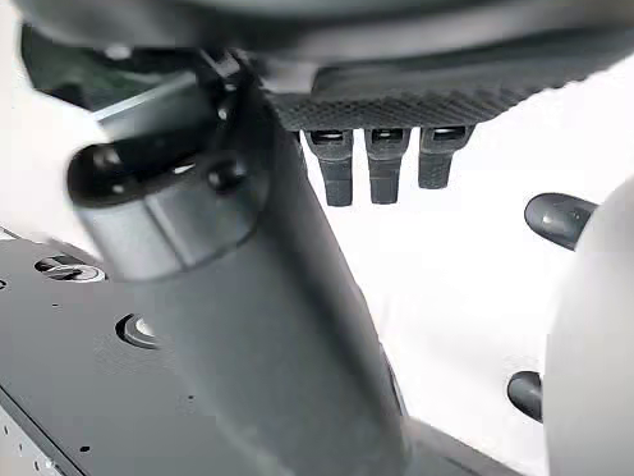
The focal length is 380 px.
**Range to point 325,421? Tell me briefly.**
Point 325,421 lies at roughly 0.070 m from the camera.

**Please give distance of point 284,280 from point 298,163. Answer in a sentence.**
Measured point to point, point 284,280 and point 298,163 are 0.020 m apart.

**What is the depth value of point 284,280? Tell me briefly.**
Along the camera's viewing axis, point 284,280 is 0.059 m out.

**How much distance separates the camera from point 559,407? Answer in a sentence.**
Seen from the camera, point 559,407 lies at a depth of 0.067 m.

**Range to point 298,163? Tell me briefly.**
The image puts point 298,163 at a depth of 0.065 m.

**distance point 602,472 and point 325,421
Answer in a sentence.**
Point 325,421 lies at a distance from point 602,472 of about 0.065 m.

